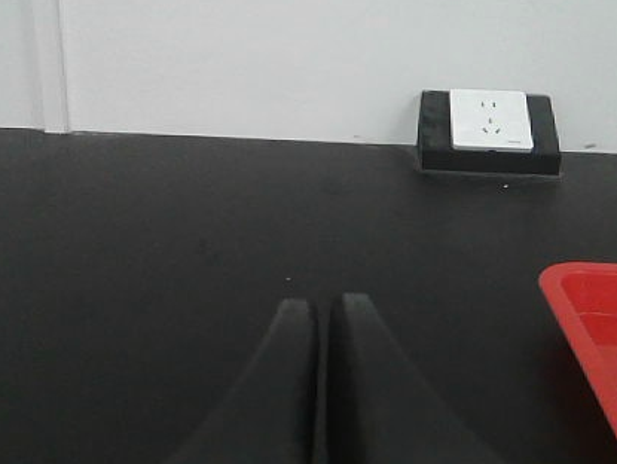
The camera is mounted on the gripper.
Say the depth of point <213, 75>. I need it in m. About 0.849 m.
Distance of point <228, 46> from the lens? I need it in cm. About 83.4 cm.
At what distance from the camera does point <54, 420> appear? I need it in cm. About 40.5 cm.
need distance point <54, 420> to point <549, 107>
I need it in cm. About 61.8 cm.
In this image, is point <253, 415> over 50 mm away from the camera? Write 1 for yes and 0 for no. 1
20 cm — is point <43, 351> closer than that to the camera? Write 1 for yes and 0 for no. 0
